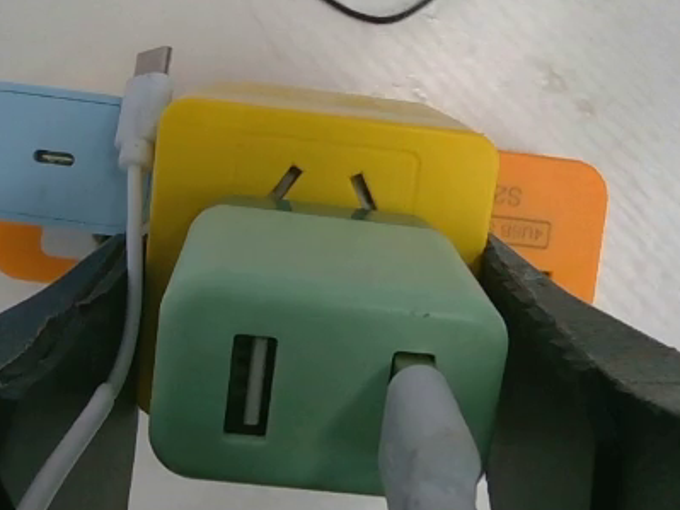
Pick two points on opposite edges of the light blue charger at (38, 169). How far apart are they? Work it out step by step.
Physical size ≈ 2.7 cm
Opposite edges: (31, 223), (49, 89)
Size in the image = √((49 - 31)² + (223 - 89)²) = 135 px
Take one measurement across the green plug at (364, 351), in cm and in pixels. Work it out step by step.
Physical size ≈ 4.3 cm
Opposite edges: (160, 331), (502, 366)
Size in the image = √((502 - 160)² + (366 - 331)²) = 344 px
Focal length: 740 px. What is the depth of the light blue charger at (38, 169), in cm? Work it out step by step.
Depth = focal length × physical size / size in the image = 740 × 2.7 / 135 = 14.8 cm
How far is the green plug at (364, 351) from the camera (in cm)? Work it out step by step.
Depth = focal length × physical size / size in the image = 740 × 4.3 / 344 = 9.2 cm
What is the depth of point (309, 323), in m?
0.090
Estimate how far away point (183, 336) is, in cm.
9.0
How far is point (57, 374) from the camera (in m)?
0.089
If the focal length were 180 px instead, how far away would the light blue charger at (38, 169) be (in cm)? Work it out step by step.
Depth = focal length × physical size / size in the image = 180 × 2.7 / 135 = 3.6 cm
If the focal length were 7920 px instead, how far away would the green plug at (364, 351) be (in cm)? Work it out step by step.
Depth = focal length × physical size / size in the image = 7920 × 4.3 / 344 = 99.0 cm
